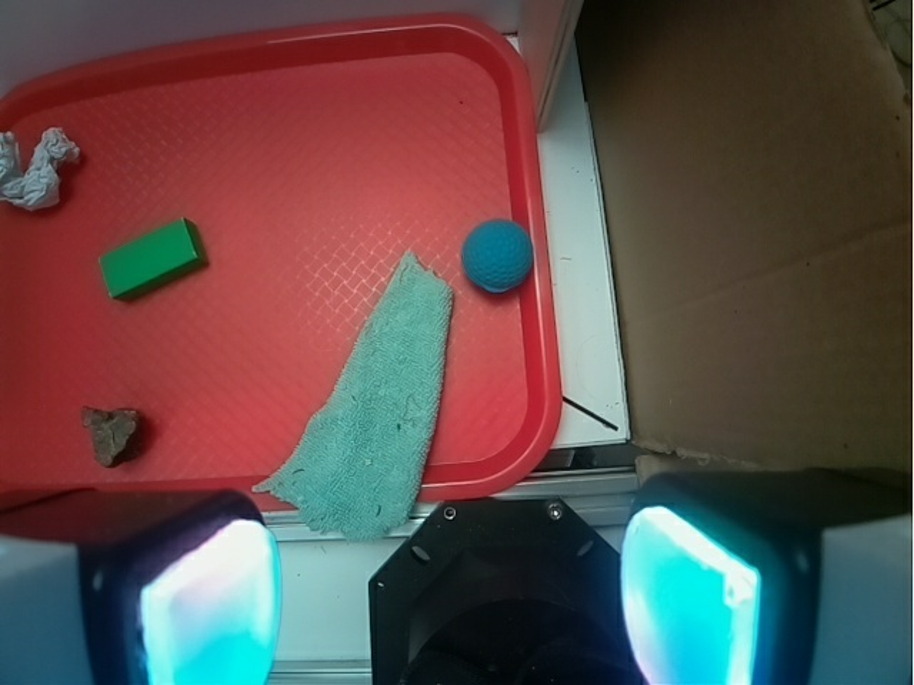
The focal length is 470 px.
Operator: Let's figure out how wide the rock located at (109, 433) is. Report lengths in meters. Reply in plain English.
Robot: The span of the rock located at (109, 433) from edge to edge is 0.026 m.
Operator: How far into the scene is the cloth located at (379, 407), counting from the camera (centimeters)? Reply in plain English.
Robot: In this image, the depth of the cloth located at (379, 407) is roughly 28.2 cm.
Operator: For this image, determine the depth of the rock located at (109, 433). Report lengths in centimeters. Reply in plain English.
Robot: In this image, the depth of the rock located at (109, 433) is roughly 27.3 cm.
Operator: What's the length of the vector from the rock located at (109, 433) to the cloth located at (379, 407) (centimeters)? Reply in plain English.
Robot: The distance separating the rock located at (109, 433) and the cloth located at (379, 407) is roughly 16.4 cm.
